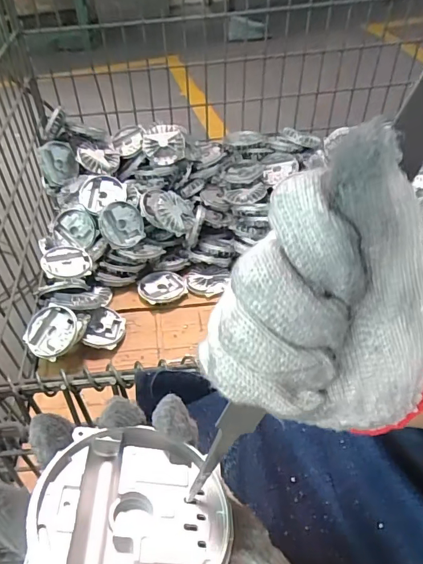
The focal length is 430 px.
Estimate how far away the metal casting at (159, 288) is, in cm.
100.9
